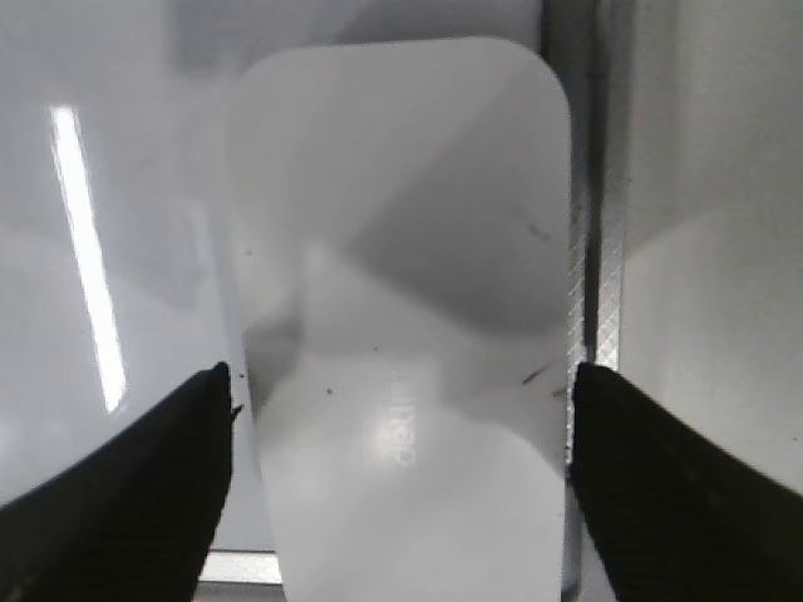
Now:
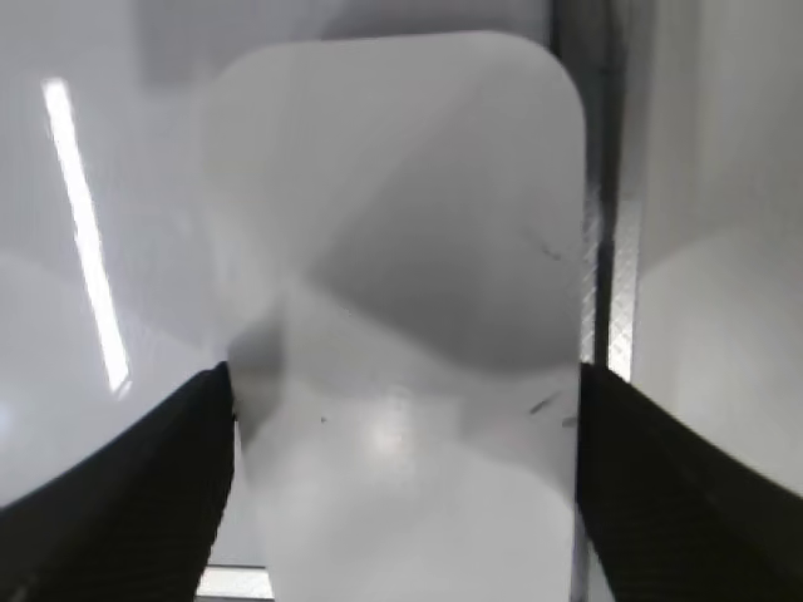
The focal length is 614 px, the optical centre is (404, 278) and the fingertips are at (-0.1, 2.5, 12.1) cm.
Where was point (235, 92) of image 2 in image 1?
[255, 91]
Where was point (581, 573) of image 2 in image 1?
[575, 555]
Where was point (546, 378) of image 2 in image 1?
[536, 347]
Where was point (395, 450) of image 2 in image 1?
[395, 421]
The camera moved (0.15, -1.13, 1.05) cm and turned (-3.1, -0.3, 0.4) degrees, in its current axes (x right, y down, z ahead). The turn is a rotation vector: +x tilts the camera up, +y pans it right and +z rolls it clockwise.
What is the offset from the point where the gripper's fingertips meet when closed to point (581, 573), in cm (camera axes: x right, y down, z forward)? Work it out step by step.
Same point in image 1: (575, 555)
Lens distortion: small
Corrected for the turn = (575, 555) rotated by (3.1, 0.3, -0.4) degrees = (576, 515)
Shift in y = 515 - 573 = -58 px
Pixels from centre = 515 - 278 = 237 px
Depth = (focal length * move down - pixels from centre * move ahead) / shift = (614 * (-1.13) - 237 * 1.05) / (-58) = (-693.82 - 248.85) / (-58) = -942.67 / (-58) = 16.3 cm
Right of the camera = (x - centre x) * depth / focal length = (581 - 404) * 16.3 / 614 = 4.7 cm
Down from the camera = (y - centre y) * depth / focal length = (573 - 278) * 16.3 / 614 = 7.8 cm
Offset = (right, down, depth) - fingertips = (4.7, 7.8, 16.3) - (-0.1, 2.5, 12.1) = (4.8, 5.3, 4.2) cm
Between the fingers? no
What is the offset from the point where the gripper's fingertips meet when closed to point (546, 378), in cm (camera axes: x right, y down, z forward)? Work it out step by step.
Same point in image 1: (536, 347)
Lens distortion: small
Corrected for the turn = (536, 347) rotated by (3.1, 0.3, -0.4) degrees = (539, 313)
Shift in y = 313 - 378 = -65 px
Pixels from centre = 313 - 278 = 35 px
Depth = (focal length * move down - pixels from centre * move ahead) / shift = (614 * (-1.13) - 35 * 1.05) / (-65) = (-693.82 - 36.75) / (-65) = -730.57 / (-65) = 11.2 cm
Right of the camera = (x - centre x) * depth / focal length = (546 - 404) * 11.2 / 614 = 2.6 cm
Down from the camera = (y - centre y) * depth / focal length = (378 - 278) * 11.2 / 614 = 1.8 cm
Offset = (right, down, depth) - fingertips = (2.6, 1.8, 11.2) - (-0.1, 2.5, 12.1) = (2.7, -0.7, -0.9) cm
Between the fingers? maybe
